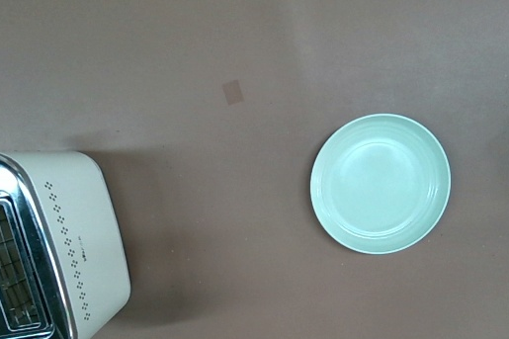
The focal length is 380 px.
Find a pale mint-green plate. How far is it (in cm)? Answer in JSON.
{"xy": [381, 172], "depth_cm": 56.1}
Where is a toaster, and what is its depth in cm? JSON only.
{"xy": [44, 278], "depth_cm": 41.1}
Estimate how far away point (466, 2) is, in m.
0.52
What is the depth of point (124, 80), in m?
0.55
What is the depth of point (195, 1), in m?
0.52
